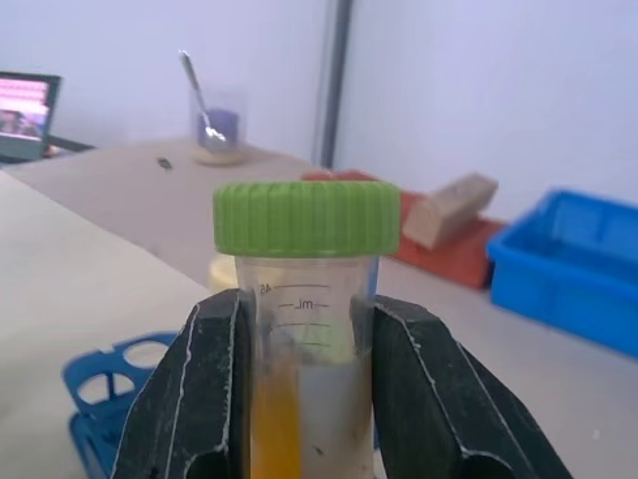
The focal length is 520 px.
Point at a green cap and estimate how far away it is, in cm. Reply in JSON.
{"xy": [319, 218], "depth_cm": 8.0}
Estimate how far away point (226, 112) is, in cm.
79.5
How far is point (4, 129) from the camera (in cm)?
107.3
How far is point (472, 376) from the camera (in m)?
0.069
